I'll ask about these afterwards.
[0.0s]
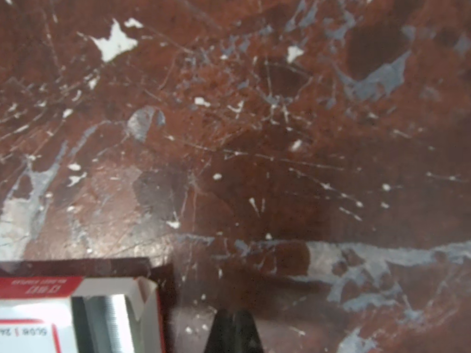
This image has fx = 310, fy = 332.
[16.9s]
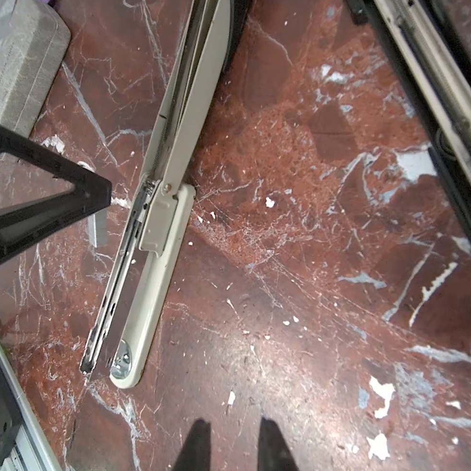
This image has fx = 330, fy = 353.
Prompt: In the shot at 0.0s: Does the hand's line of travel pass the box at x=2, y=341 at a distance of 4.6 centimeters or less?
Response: nope

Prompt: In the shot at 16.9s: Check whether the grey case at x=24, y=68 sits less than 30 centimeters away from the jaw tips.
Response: nope

